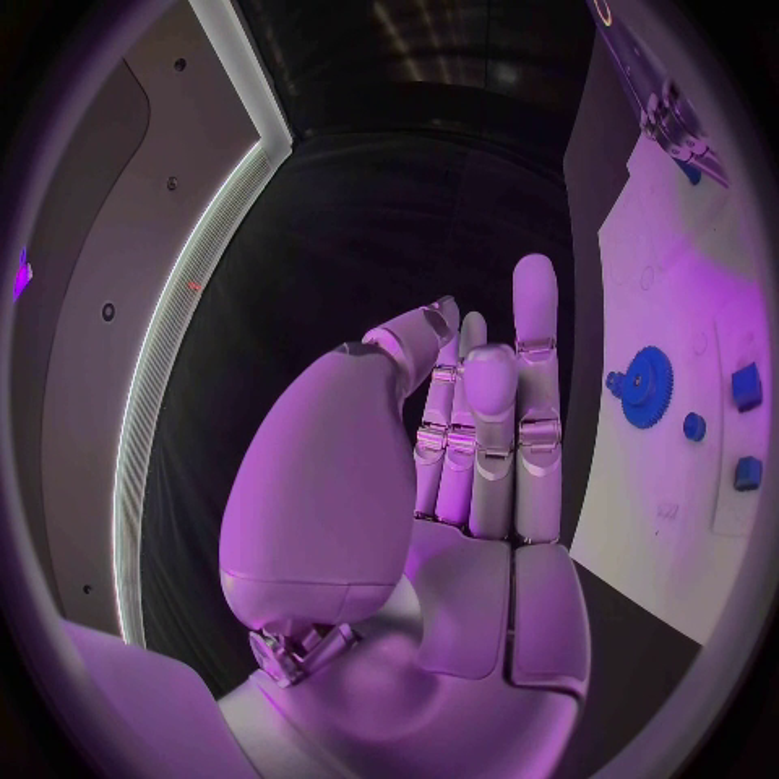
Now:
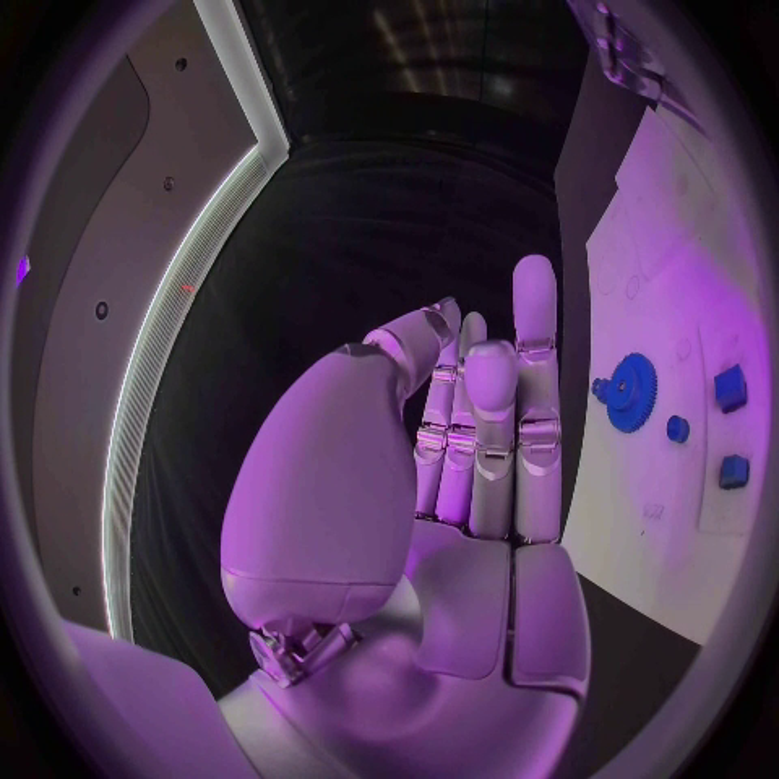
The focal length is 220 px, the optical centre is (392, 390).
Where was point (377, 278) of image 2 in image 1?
[383, 270]
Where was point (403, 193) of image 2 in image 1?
[408, 184]
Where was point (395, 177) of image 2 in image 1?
[400, 168]
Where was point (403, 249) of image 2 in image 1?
[409, 240]
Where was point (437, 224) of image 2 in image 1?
[444, 214]
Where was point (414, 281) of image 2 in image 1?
[421, 273]
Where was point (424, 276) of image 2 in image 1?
[431, 267]
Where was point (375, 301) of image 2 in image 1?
[382, 293]
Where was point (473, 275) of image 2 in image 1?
[481, 265]
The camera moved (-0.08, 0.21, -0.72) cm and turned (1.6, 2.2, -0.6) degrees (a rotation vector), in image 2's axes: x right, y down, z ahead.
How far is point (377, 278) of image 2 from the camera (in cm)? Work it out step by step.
In image 1: (383, 270)
Lens distortion: too large to triangulate
Estimated depth: about 62.0 cm
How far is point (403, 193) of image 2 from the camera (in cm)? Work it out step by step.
In image 1: (408, 184)
Lens distortion: too large to triangulate
Estimated depth: about 69.1 cm
